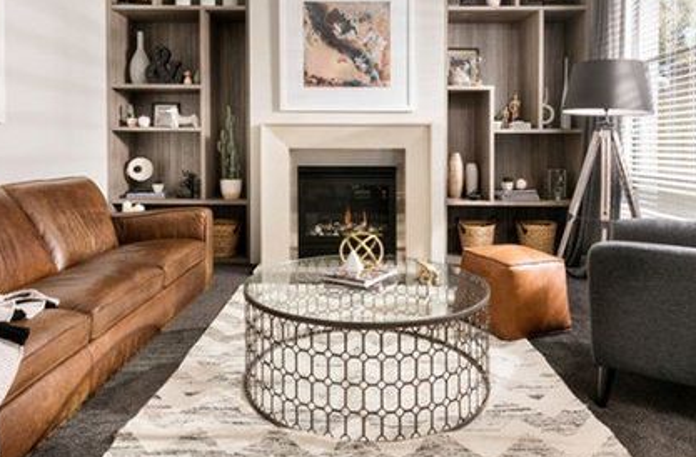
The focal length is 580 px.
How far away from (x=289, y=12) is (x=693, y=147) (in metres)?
2.93

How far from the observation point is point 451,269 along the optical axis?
2680 mm

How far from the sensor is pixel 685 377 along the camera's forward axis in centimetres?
199

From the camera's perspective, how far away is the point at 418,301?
2217mm

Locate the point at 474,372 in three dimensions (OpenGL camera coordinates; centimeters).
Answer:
(52, -58, -244)

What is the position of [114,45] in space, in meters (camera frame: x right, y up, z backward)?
(-1.87, 1.47, -4.50)

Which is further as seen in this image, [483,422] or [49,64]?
[49,64]

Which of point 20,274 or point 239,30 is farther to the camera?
point 239,30

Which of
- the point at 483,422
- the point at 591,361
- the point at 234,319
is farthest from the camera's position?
the point at 234,319

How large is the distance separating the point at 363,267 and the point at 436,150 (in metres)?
2.16

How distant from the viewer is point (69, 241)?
10.2ft

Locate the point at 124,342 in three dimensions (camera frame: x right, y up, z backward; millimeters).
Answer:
(-951, -476, -2519)

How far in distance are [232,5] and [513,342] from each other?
10.8 feet

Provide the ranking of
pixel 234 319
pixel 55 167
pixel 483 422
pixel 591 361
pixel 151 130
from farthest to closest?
1. pixel 151 130
2. pixel 55 167
3. pixel 234 319
4. pixel 591 361
5. pixel 483 422

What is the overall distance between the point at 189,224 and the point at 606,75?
106 inches

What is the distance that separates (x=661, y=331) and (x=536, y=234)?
2642mm

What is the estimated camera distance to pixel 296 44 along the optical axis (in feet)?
14.3

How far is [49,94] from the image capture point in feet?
11.9

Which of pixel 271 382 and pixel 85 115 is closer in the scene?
pixel 271 382

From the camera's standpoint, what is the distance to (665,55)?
3.49 m

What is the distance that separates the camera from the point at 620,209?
4.07 meters

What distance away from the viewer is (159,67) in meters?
4.60

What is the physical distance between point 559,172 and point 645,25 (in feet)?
4.45
